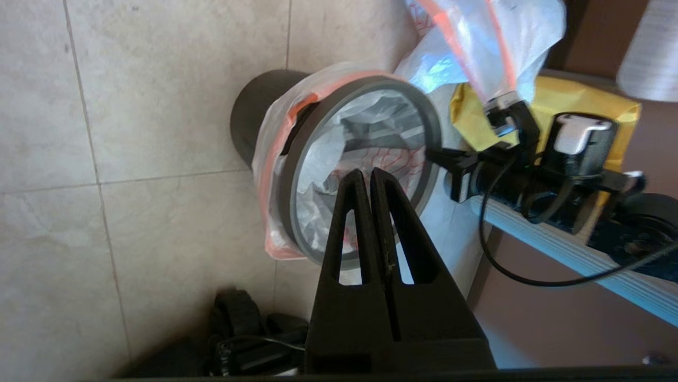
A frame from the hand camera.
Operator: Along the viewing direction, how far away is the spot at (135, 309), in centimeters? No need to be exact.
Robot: 65 centimeters
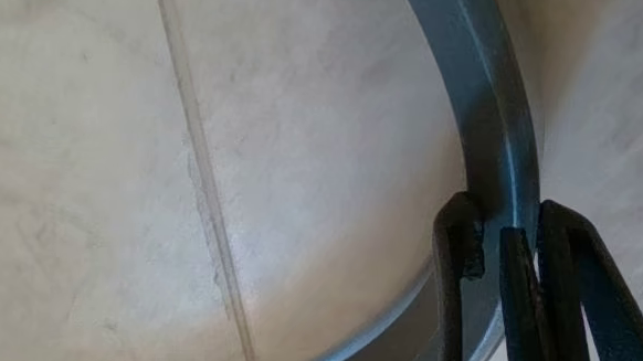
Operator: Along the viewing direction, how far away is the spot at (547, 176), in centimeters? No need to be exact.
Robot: 15 centimeters
